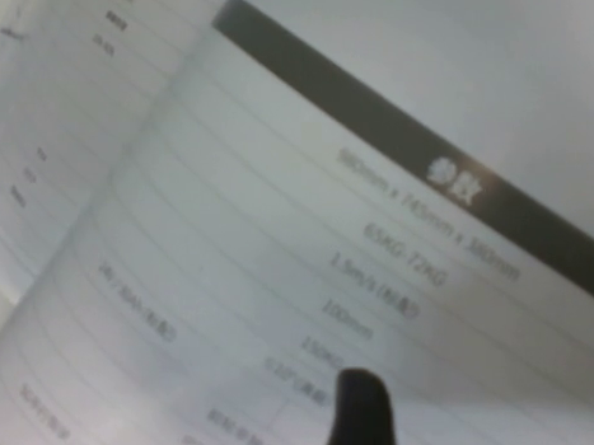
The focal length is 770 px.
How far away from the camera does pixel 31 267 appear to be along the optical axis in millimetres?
263

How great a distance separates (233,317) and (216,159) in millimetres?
35

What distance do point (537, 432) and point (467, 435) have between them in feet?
0.044

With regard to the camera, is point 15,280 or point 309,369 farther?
point 15,280

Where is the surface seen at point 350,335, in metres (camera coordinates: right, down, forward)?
(0.011, 0.023, 0.162)

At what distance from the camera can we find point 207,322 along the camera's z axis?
0.167 m

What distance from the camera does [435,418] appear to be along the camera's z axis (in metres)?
0.161

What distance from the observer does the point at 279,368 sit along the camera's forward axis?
16.5cm

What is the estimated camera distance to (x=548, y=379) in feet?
0.508

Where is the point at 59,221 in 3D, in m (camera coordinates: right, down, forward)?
(-0.080, 0.000, 0.257)

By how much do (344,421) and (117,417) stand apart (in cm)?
9.2

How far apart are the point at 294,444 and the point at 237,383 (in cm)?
1.8

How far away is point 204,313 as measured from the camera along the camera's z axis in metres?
0.168

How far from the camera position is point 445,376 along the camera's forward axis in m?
0.160

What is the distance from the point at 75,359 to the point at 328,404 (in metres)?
0.061

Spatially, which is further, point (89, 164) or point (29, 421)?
point (89, 164)

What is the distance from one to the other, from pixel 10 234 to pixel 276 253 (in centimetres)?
15.0

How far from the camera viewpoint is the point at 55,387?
0.595 feet

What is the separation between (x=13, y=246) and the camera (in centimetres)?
27.4

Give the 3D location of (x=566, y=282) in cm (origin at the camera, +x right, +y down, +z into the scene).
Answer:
(5.3, 1.2, 15.6)

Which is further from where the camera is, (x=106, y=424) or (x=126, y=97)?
(x=126, y=97)
